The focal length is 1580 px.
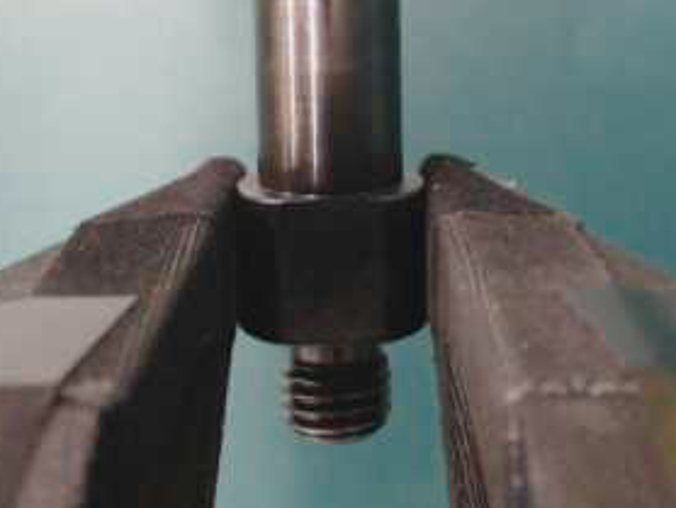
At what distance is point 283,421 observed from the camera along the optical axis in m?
0.209

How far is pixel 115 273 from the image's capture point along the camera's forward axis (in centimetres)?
11.1

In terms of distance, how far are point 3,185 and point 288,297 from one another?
84mm

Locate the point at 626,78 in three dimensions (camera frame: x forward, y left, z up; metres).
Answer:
(0.215, -0.039, 0.024)

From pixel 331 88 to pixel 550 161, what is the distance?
7.3 centimetres

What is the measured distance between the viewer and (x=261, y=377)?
211mm

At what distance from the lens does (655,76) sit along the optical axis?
215 mm

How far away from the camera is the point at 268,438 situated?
0.685 ft

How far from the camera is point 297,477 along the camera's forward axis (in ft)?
0.680

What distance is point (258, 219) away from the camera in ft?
0.488

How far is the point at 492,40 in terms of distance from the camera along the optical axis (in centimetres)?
21.8

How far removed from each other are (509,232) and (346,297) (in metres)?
0.030

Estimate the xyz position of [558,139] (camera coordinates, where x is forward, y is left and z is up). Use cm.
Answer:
(21.5, -3.0, 1.6)

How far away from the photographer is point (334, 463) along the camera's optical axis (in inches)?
8.16

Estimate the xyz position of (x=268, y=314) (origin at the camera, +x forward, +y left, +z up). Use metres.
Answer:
(0.152, 0.007, -0.006)

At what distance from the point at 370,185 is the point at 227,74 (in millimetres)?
75
